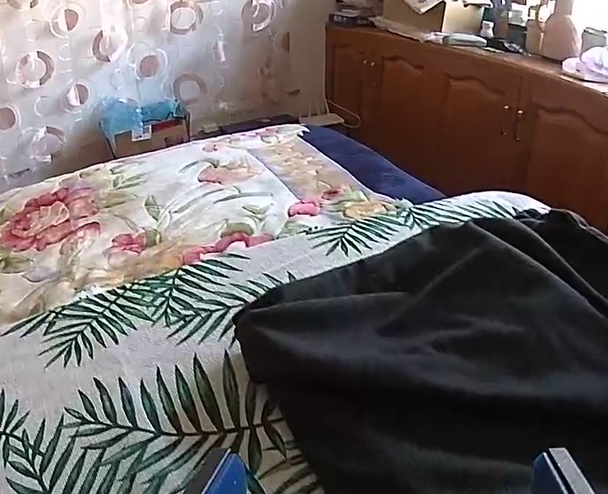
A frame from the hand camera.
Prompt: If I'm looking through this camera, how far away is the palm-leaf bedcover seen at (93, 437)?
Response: 227 millimeters

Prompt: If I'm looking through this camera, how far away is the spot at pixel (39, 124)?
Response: 1723 millimeters

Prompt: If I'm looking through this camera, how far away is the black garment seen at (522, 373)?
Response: 207 millimeters

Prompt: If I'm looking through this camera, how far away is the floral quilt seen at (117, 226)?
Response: 1011 millimeters

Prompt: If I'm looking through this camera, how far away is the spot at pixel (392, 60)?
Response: 1779 millimeters

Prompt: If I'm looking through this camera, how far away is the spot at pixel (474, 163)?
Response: 1552 millimeters

